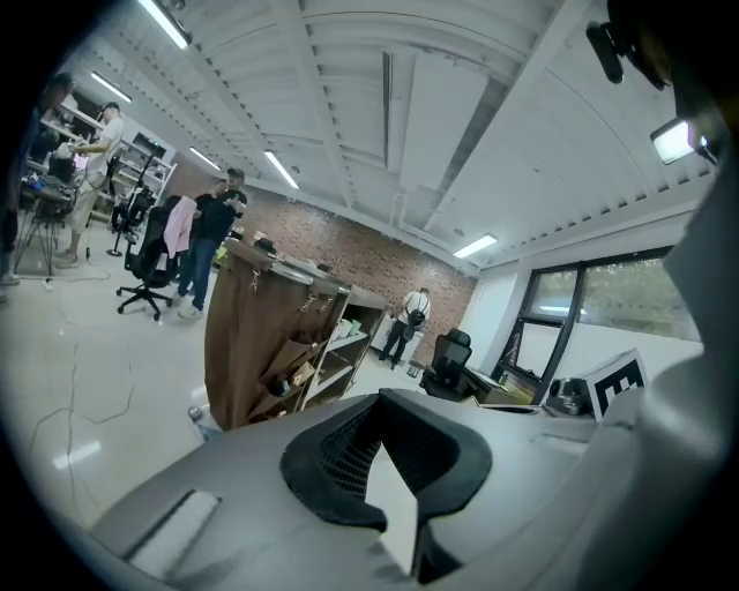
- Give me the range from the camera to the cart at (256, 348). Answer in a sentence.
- It's roughly 0.42 m from the lens.
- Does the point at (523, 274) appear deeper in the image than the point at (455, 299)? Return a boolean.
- false
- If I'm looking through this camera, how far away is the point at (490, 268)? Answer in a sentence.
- The depth is 3.34 m.
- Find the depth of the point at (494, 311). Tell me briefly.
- Close to 2.67 m.
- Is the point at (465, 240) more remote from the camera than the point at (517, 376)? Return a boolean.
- true
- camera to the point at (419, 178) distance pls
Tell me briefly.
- About 1.78 m.
